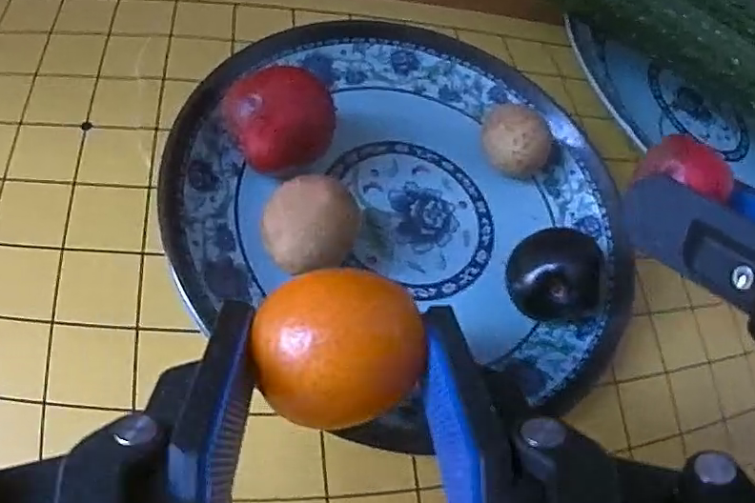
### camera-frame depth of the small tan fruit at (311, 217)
14.4 cm

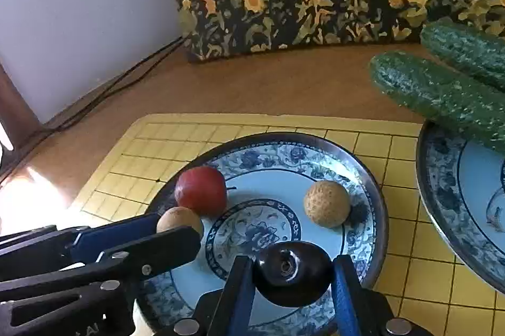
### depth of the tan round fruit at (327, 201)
16.3 cm

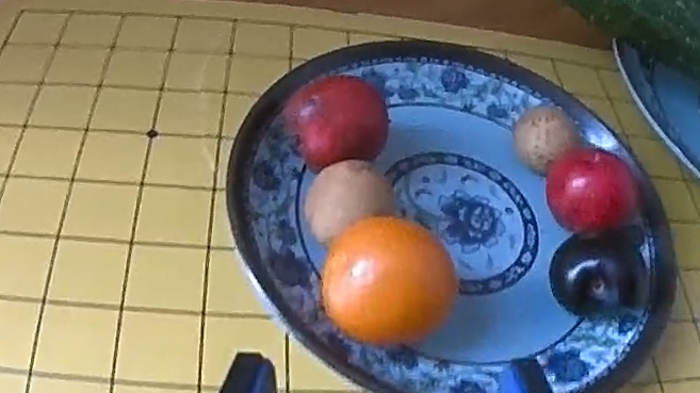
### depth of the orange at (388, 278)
15.8 cm

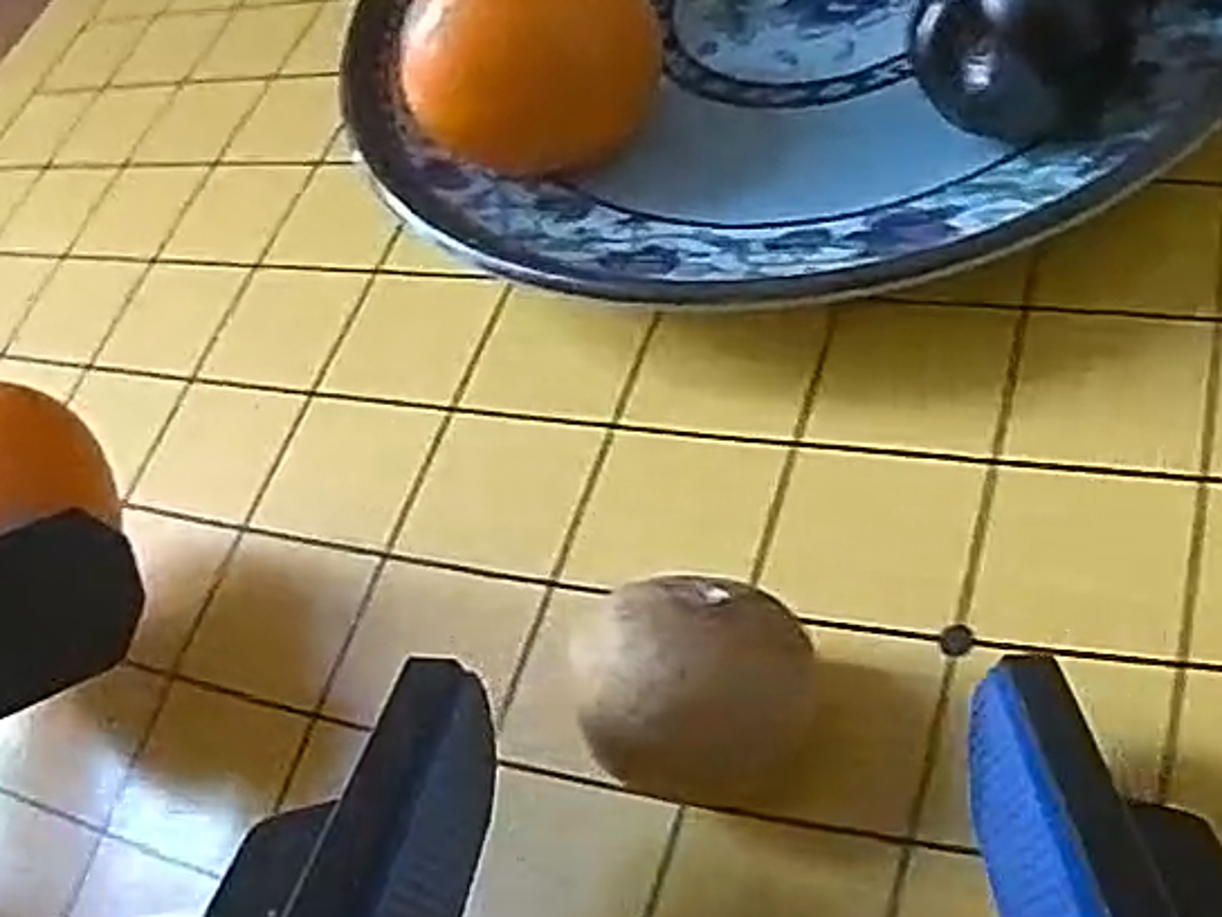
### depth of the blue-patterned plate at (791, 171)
18.4 cm

